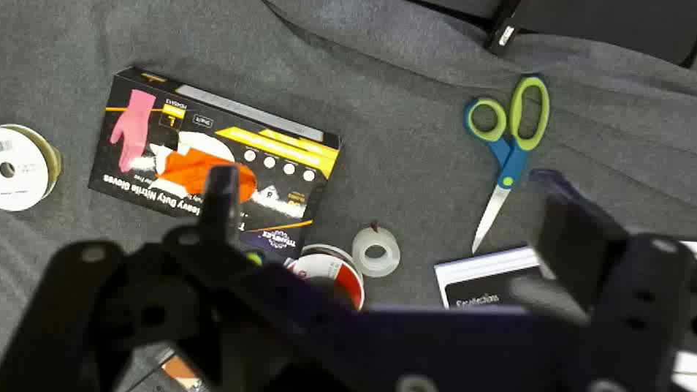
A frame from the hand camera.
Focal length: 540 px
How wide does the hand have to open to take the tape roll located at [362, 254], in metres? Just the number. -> 0.054
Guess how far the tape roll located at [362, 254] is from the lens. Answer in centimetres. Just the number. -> 61.5
